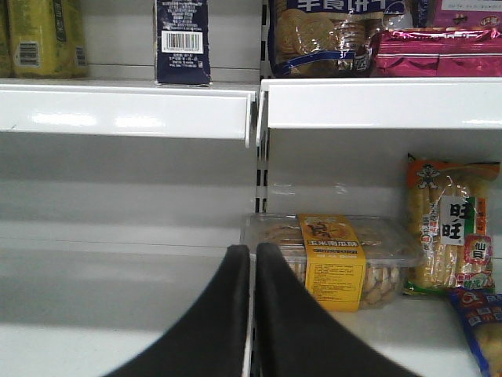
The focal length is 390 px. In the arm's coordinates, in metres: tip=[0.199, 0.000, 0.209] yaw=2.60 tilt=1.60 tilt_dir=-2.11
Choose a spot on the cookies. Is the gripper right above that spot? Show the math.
Cookies: at (183, 43)
Spot straight below the gripper: below the picture
Error right in the picture ≈ -0.052 m
Error up in the picture ≈ 0.210 m
Picture right, in the arm's axes = (cos(yaw), sin(yaw)) = (cos(2.60), sin(2.60)) = (-0.857, 0.516)
Picture up, in the arm's axes = (-sin(yaw), cos(yaw)) = (-0.516, -0.857)
Move = error right × picture right + error up × picture up = -0.052 × (-0.857, 0.516) + 0.210 × (-0.516, -0.857) = (-0.064, -0.207) m
Target = tip + move = (0.199, 0.000) + (-0.064, -0.207) = (0.135, -0.207) m
Distance to move = √((-0.064)² + (-0.207)²) = 0.217 m
Lined up (within 0.02 m)? 0.217 ≥ 0.02, so no
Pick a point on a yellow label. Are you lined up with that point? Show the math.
Yellow label: at (333, 259)
Spot straight below the gripper: below the picture
Error right in the picture ≈ 0.108 m
Error up in the picture ≈ 0.315 m
Picture right, in the arm's axes = (cos(yaw), sin(yaw)) = (cos(2.60), sin(2.60)) = (-0.857, 0.516)
Picture up, in the arm's axes = (-sin(yaw), cos(yaw)) = (-0.516, -0.857)
Move = error right × picture right + error up × picture up = 0.108 × (-0.857, 0.516) + 0.315 × (-0.516, -0.857) = (-0.255, -0.214) m
Target = tip + move = (0.199, 0.000) + (-0.255, -0.214) = (-0.056, -0.214) m
Distance to move = √((-0.255)² + (-0.214)²) = 0.333 m
Lined up (within 0.02 m)? 0.333 ≥ 0.02, so no
